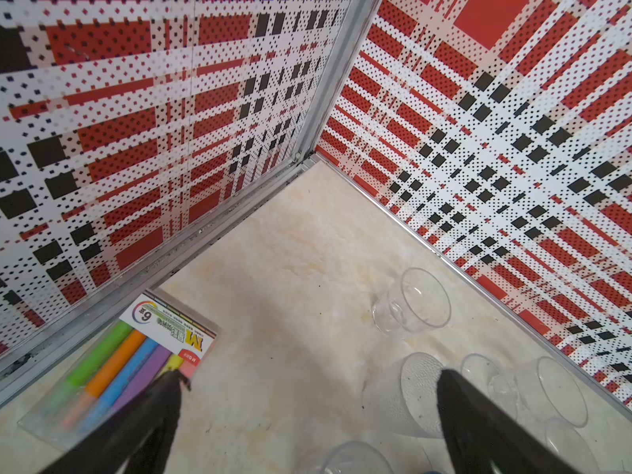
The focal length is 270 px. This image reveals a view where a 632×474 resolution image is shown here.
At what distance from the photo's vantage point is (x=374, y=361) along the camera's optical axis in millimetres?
398

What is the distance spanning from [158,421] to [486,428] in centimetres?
9.5

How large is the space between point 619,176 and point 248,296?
580 mm

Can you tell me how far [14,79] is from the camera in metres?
0.15

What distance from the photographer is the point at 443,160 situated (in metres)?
0.53

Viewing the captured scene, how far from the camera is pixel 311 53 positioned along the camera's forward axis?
42.5 centimetres

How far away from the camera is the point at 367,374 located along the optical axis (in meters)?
0.38

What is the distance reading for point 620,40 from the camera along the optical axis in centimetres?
34.2

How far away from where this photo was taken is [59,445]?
0.22 meters

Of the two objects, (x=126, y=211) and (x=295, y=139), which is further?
(x=295, y=139)

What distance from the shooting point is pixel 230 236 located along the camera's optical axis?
0.41 metres

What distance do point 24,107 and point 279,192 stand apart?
0.36 meters

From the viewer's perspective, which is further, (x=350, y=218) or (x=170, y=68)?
(x=350, y=218)

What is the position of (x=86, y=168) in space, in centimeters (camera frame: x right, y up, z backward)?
(-20.0, 5.6, -22.4)

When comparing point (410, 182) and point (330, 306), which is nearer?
point (330, 306)

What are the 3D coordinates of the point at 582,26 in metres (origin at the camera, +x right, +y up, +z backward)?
(0.342, 0.254, -0.349)

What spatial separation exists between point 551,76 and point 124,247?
24.77 inches

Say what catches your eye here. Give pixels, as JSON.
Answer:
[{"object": "frosted glass", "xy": [404, 393]}]
